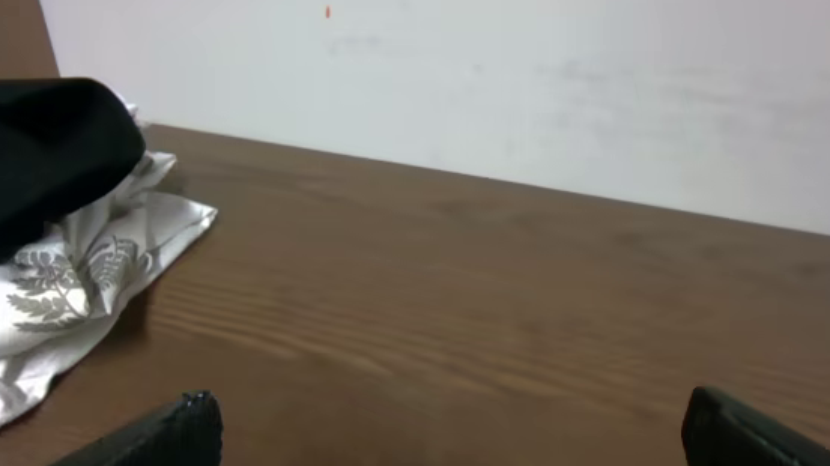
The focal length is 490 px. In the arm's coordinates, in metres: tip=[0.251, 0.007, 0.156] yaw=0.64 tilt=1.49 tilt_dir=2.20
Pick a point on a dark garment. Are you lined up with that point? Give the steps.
Dark garment: pixel (51, 140)
Going straight down, the gripper lands: below the image
Error right in the image: about -0.226 m
Error up in the image: about 0.209 m
Image right, in the arm's axes = (cos(yaw), sin(yaw)) = (cos(0.64), sin(0.64)) = (0.802, 0.597)
Image up, in the arm's axes = (-sin(yaw), cos(yaw)) = (-0.597, 0.802)
Move = error right * image right + error up * image up = -0.226 * (0.802, 0.597) + 0.209 * (-0.597, 0.802) = (-0.306, 0.033) m
New position = tip + move = (0.251, 0.007) + (-0.306, 0.033) = (-0.055, 0.040) m
Length of the move = sqrt((-0.306)^2 + 0.033^2) = 0.308 m
Lined up (within 0.02 m)? 0.308 >= 0.02, so no
